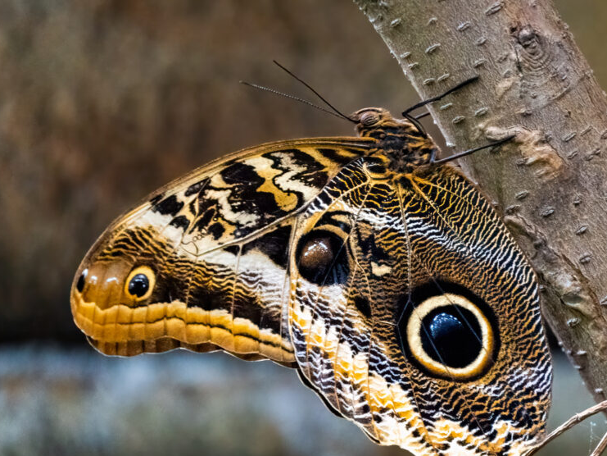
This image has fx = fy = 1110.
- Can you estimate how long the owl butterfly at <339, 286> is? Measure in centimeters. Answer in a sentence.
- Based on the photo, the length of the owl butterfly at <339, 286> is estimated at 7.8 cm.
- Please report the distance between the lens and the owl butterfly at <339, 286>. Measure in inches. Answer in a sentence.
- Along the camera's viewing axis, the owl butterfly at <339, 286> is 7.6 in out.
